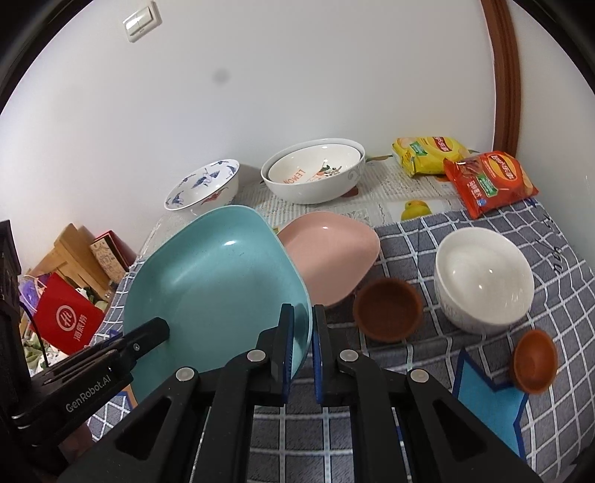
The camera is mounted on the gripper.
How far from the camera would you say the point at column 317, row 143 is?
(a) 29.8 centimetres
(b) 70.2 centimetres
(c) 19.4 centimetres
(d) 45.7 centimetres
d
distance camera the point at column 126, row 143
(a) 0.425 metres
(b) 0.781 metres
a
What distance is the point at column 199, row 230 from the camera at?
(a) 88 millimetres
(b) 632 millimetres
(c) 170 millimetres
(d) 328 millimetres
c
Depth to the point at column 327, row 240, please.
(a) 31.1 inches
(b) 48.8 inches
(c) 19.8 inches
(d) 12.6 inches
d
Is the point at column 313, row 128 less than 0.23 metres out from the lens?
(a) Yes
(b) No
b
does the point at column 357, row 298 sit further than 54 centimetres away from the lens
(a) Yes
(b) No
b
